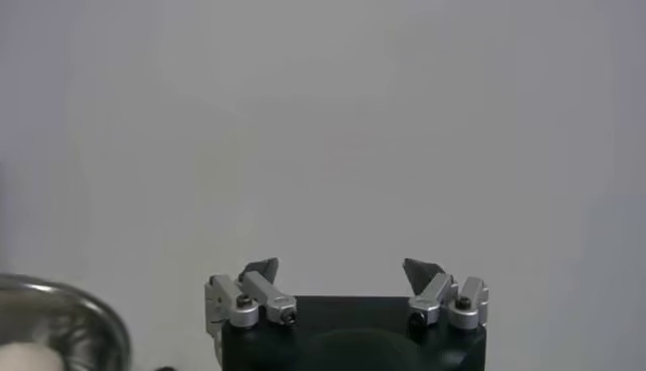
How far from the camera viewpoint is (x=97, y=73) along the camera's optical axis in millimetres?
609

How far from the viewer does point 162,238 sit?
569 mm

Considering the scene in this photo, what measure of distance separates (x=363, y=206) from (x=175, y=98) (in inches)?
14.69

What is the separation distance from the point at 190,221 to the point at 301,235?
0.20 m

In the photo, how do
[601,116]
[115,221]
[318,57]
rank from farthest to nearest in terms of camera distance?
1. [115,221]
2. [318,57]
3. [601,116]

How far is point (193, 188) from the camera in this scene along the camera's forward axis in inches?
21.47

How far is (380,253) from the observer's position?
0.42 metres

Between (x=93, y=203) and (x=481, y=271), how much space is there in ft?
2.15

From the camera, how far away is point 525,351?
370 millimetres

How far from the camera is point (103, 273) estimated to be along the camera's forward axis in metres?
0.61

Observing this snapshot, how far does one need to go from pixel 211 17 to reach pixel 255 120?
0.644 ft

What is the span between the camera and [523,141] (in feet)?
1.27

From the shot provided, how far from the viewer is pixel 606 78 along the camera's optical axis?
0.37 m

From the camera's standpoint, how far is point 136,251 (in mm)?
588

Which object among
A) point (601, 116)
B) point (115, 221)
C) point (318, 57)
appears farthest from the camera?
point (115, 221)

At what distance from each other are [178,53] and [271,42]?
0.18 meters

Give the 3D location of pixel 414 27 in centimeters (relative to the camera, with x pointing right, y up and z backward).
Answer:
(11.1, 20.6, -42.3)

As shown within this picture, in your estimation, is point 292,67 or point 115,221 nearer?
point 292,67

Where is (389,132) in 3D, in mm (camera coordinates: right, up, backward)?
(79, 72, -425)

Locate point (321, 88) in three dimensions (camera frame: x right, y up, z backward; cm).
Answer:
(-0.7, 13.9, -46.0)

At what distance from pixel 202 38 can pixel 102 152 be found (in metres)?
0.28

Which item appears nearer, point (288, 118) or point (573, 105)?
point (573, 105)

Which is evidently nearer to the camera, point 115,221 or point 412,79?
point 412,79
